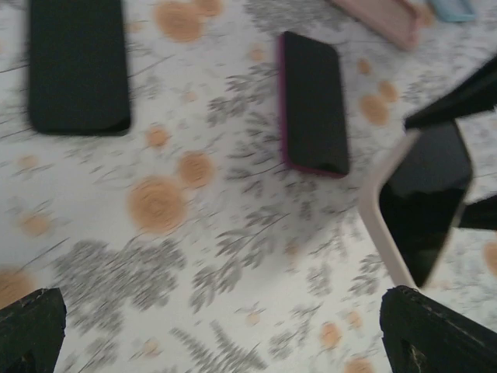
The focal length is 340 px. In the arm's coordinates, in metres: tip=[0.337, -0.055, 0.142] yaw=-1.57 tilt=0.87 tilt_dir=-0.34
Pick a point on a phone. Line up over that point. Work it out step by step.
Phone: pixel (79, 105)
Going straight down, the gripper lands at: (145, 311)
Offset right in the image ≈ -0.057 m
Offset up in the image ≈ 0.135 m
Image right, in the arm's axes = (cos(yaw), sin(yaw)) = (cos(-1.57), sin(-1.57)) = (0.001, -1.000)
Image up, in the arm's axes = (-sin(yaw), cos(yaw)) = (1.000, 0.001)
Move = offset right * image right + offset up * image up = -0.057 * (0.001, -1.000) + 0.135 * (1.000, 0.001) = (0.135, 0.057) m
Goal = tip + move = (0.337, -0.055) + (0.135, 0.057) = (0.472, 0.002) m
Length of the move = sqrt(0.135^2 + 0.057^2) = 0.147 m
Already lined up (within 0.02 m)? 0.147 >= 0.02, so no
